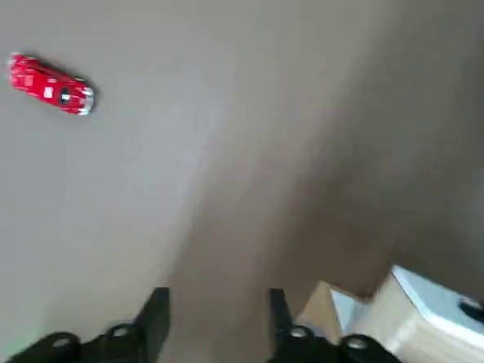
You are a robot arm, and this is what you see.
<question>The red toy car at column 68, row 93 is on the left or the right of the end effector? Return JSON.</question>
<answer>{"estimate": "left"}</answer>
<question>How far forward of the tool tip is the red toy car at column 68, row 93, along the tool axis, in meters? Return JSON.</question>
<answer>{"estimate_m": 0.269}</answer>
